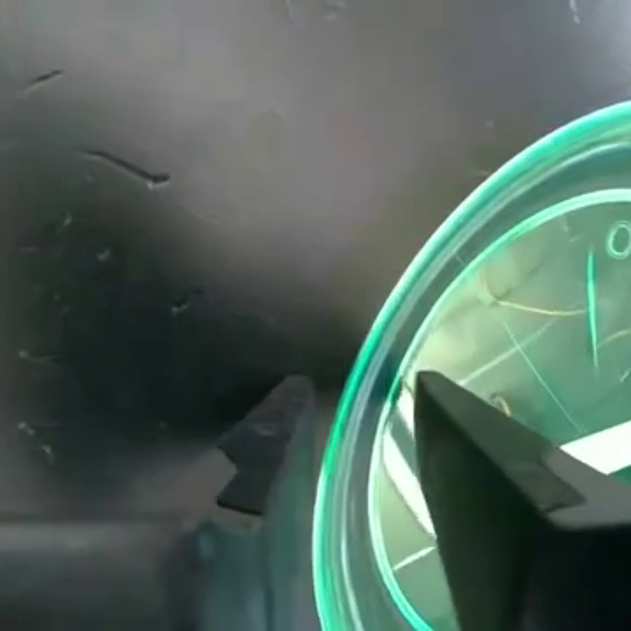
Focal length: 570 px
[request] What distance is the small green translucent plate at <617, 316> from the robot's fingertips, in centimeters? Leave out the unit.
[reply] 6.4
